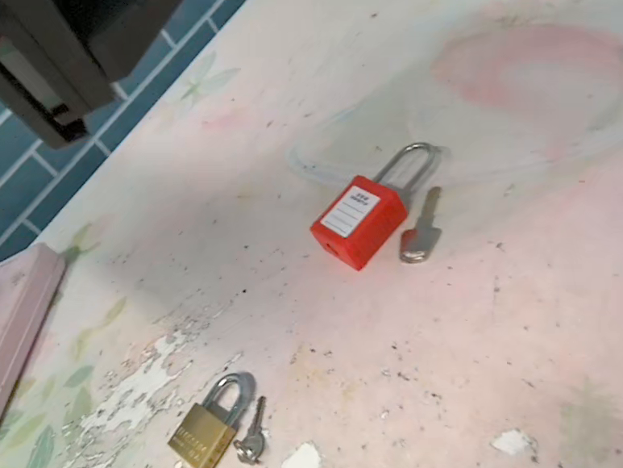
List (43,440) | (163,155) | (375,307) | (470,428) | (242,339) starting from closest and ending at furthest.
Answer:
(470,428), (375,307), (242,339), (43,440), (163,155)

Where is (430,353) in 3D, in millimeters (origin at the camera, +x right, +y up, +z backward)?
(59, -56, -258)

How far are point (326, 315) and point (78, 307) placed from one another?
0.873 ft

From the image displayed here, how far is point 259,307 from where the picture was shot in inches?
13.64

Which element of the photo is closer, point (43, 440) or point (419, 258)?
point (419, 258)

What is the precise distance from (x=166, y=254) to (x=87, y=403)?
125mm

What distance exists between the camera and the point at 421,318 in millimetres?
275

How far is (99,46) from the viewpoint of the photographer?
0.521 feet

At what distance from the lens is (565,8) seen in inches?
14.83

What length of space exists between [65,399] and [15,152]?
36.3 centimetres

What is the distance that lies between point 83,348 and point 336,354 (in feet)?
0.779

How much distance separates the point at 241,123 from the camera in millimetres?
528

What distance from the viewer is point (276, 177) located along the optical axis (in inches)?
17.15

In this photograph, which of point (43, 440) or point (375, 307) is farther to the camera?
point (43, 440)

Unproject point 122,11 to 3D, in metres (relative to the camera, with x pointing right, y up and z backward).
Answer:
(-0.050, 0.054, -0.157)

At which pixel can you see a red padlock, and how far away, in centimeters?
(358, 219), 31.8 centimeters

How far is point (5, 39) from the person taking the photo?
0.474ft

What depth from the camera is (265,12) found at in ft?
2.225
